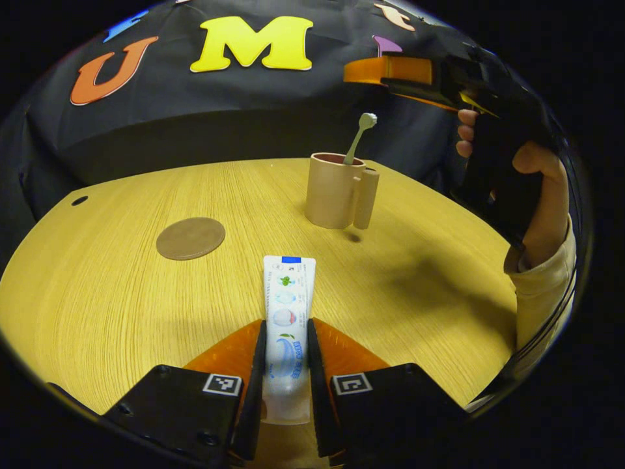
Query: Give the range difference of the surface at (x=326, y=137) relative to the surface at (x=279, y=224). I need it in millimeters.
Result: 310 mm
Query: In this image, is the surface at (x=406, y=220) over 500 mm away from the camera? (Y/N)
Result: N
Query: Is the surface at (x=466, y=219) at less than 260 mm from the camera? (Y/N)
Result: N
Query: Judge whether the surface at (x=418, y=357) lies more than 300 mm away from the camera. (Y/N)
Result: N
